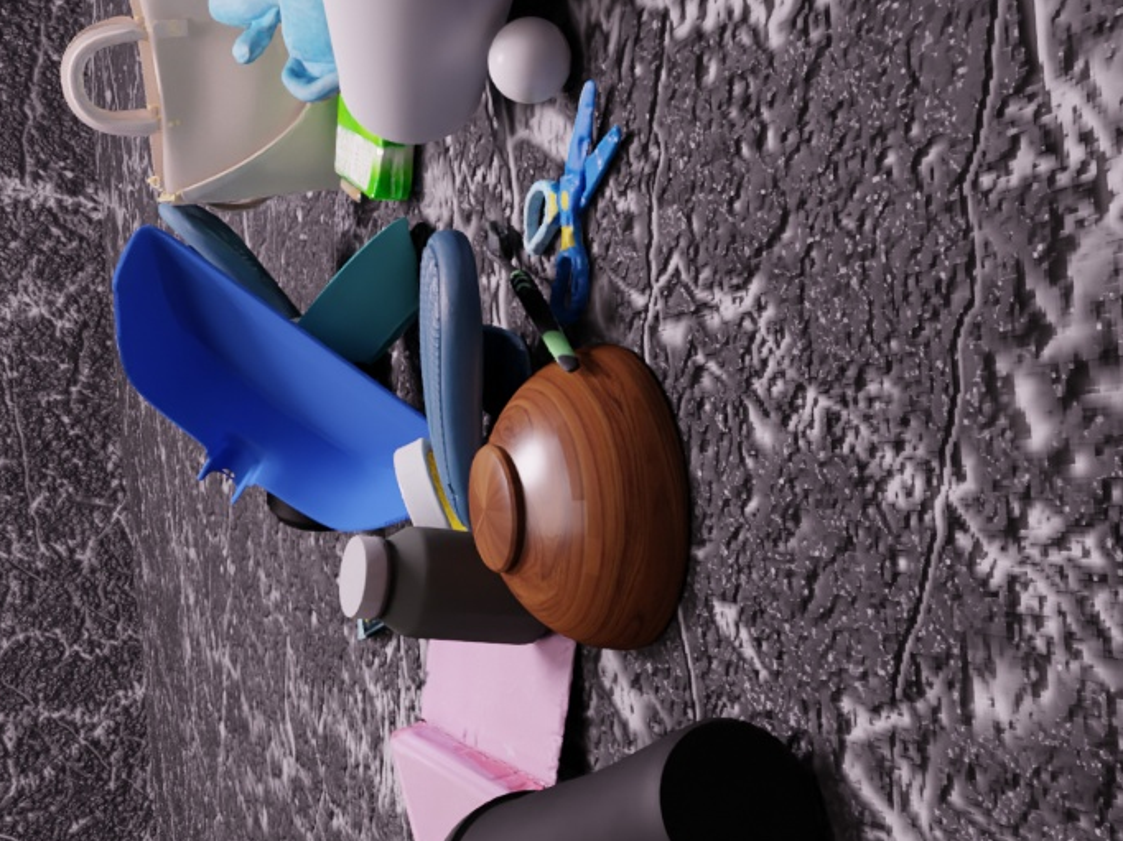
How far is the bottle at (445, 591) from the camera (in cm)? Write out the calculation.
Opposite edges: (341, 608), (538, 620)
Actual size across the line of sight ≈ 10.5 cm
Size in the image = √((538 − 341)² + (620 − 608)²) = 197 px
Focal length ≈ 1510 px
Distance from the camera = focal length × actual size / size in the image = 1510 × 10.5 / 197 = 80.5 cm
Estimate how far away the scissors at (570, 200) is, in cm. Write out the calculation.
Opposite edges: (596, 83), (549, 305)
Actual size across the line of sight ≈ 11.1 cm
Size in the image = √((596 − 549)² + (305 − 83)²) = 227 px
Distance from the camera = focal length × actual size / size in the image = 1510 × 11.1 / 227 = 73.8 cm
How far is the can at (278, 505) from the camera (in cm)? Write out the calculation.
Opposite edges: (357, 364), (299, 531)
Actual size across the line of sight ≈ 13.1 cm
Size in the image = √((357 − 299)² + (531 − 364)²) = 177 px
Distance from the camera = focal length × actual size / size in the image = 1510 × 13.1 / 177 = 111.8 cm
